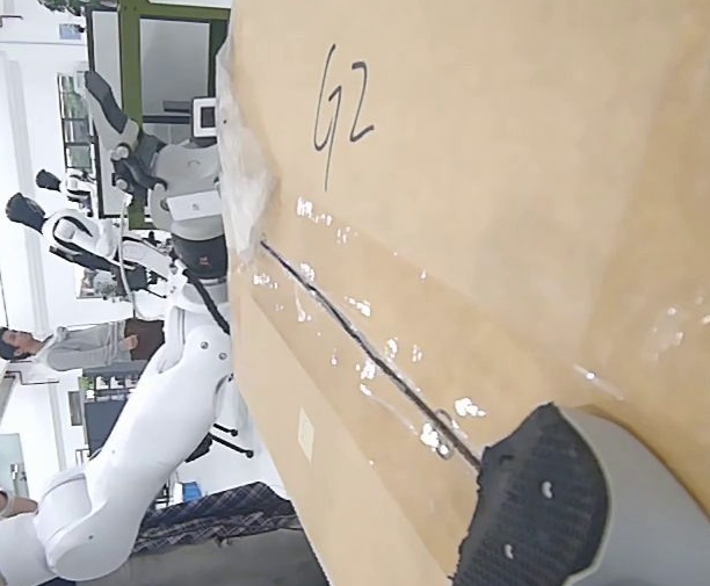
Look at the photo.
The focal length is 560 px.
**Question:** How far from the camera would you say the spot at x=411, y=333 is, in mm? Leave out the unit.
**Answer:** 147

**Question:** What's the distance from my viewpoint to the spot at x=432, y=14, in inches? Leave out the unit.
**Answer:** 5.2

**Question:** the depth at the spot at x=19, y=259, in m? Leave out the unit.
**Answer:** 6.170

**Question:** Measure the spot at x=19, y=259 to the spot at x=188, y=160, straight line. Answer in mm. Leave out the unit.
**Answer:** 6969

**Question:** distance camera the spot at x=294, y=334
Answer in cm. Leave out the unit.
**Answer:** 23.8

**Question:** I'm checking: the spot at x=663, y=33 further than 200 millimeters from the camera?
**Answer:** no

